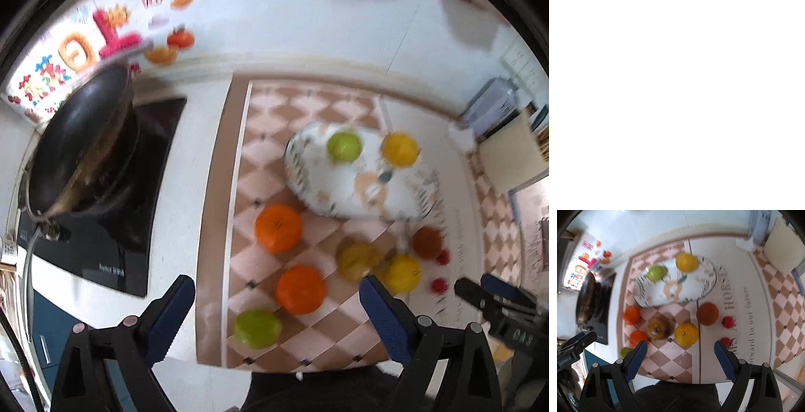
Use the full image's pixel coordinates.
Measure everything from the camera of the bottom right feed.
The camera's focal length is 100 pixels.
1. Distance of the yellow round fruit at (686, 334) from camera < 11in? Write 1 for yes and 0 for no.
1
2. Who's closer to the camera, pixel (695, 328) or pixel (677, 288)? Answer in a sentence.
Pixel (695, 328) is in front.
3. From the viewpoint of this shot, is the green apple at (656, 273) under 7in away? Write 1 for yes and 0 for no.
0
